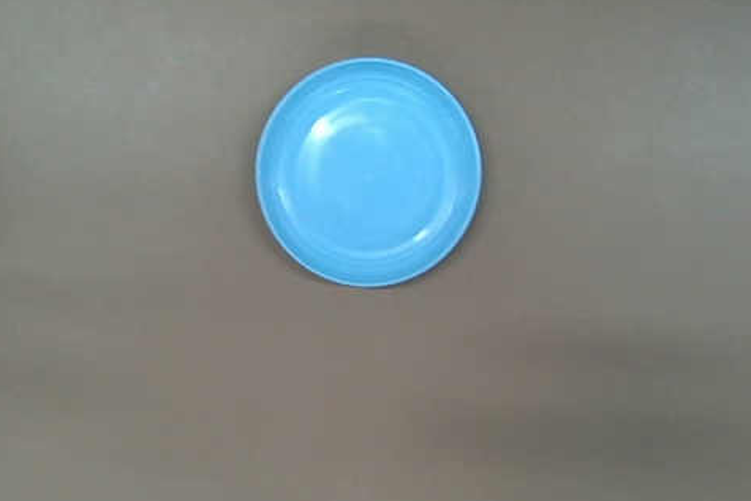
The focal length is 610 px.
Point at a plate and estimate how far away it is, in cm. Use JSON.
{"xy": [370, 152], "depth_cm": 56.0}
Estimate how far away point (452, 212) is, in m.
0.56
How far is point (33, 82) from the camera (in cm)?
56.8
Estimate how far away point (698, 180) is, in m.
0.55
